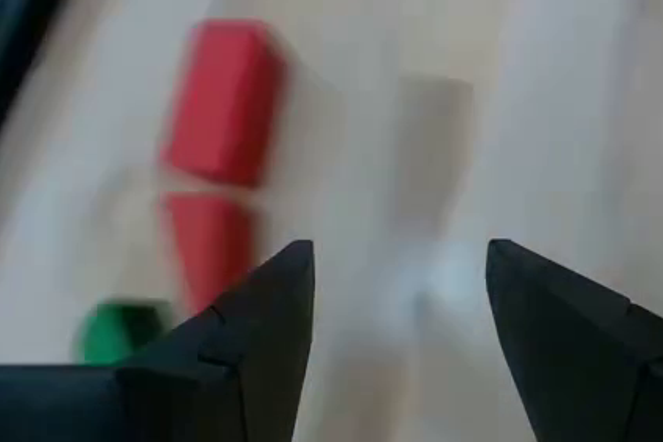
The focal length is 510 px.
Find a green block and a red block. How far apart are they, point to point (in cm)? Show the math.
Green block: at (123, 326), depth ≈ 17.4 cm
Red block: at (234, 72), depth ≈ 19.1 cm
Gap across the image ≈ 9.7 cm
Depth gap = 19.1 − 17.4 = 1.7 cm
Distance = √(gap across the image² + depth gap²) = √(9.7² + 1.7²) = 9.8 cm
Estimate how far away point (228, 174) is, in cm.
18.6
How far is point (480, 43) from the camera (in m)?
0.199
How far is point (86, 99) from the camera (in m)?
0.247
